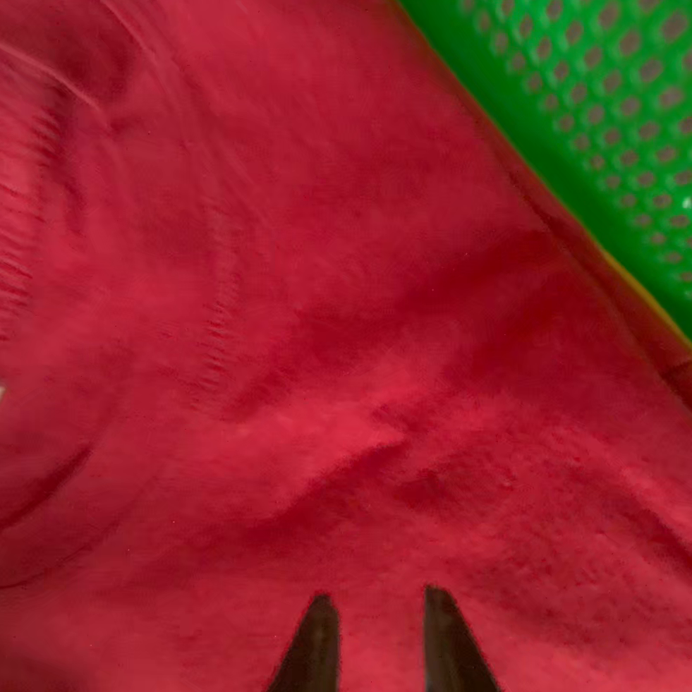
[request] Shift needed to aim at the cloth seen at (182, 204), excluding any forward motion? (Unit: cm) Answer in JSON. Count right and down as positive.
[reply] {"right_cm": -5.5, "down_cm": -6.3}
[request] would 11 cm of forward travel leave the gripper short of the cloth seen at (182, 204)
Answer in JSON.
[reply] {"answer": false}
